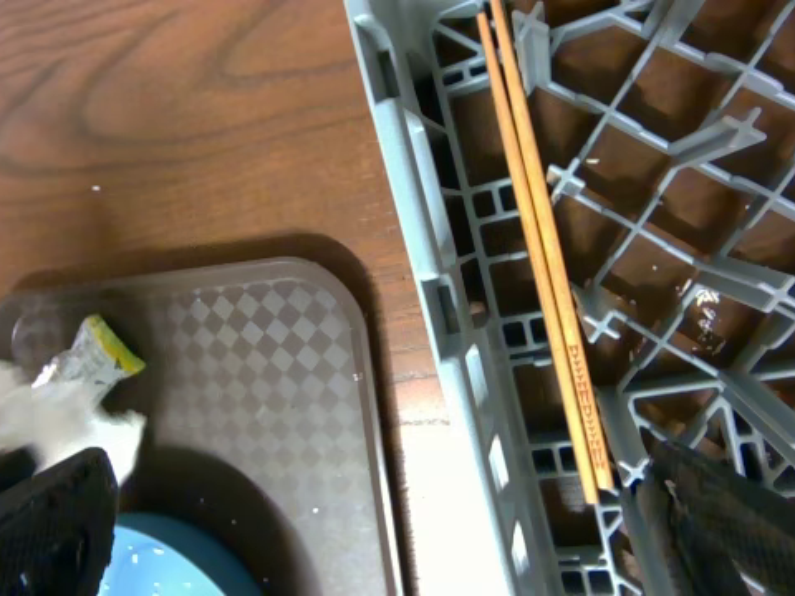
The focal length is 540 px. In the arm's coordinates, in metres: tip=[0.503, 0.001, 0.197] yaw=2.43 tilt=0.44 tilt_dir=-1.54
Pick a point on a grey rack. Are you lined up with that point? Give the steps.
Grey rack: pixel (790, 449)
Spot straight below the gripper: (462, 359)
Gap right in the picture ~ 0.110 m
Gap up in the picture ~ -0.024 m
Picture right, in the arm's axes = (cos(yaw), sin(yaw)) = (cos(2.43), sin(2.43)) = (-0.757, 0.653)
Picture up, in the arm's axes = (-sin(yaw), cos(yaw)) = (-0.653, -0.757)
Move = gap right * picture right + gap up * picture up = 0.110 * (-0.757, 0.653) + (-0.024) * (-0.653, -0.757) = (-0.068, 0.090) m
New position = tip + move = (0.503, 0.001) + (-0.068, 0.090) = (0.435, 0.091) m
Length of the move = sqrt((-0.068)**2 + 0.090**2) = 0.113 m
Lined up (within 0.02 m)? 0.113 >= 0.02, so no
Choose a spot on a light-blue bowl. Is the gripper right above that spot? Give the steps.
Light-blue bowl: pixel (197, 563)
Spot straight below the gripper: (462, 359)
Gap right in the picture ~ -0.157 m
Gap up in the picture ~ -0.146 m
Picture right, in the arm's axes = (cos(yaw), sin(yaw)) = (cos(2.43), sin(2.43)) = (-0.757, 0.653)
Picture up, in the arm's axes = (-sin(yaw), cos(yaw)) = (-0.653, -0.757)
Move = gap right * picture right + gap up * picture up = -0.157 * (-0.757, 0.653) + (-0.146) * (-0.653, -0.757) = (0.214, 0.008) m
New position = tip + move = (0.503, 0.001) + (0.214, 0.008) = (0.717, 0.009) m
Length of the move = sqrt(0.214**2 + 0.008**2) = 0.214 m
Lined up (within 0.02 m)? 0.214 >= 0.02, so no
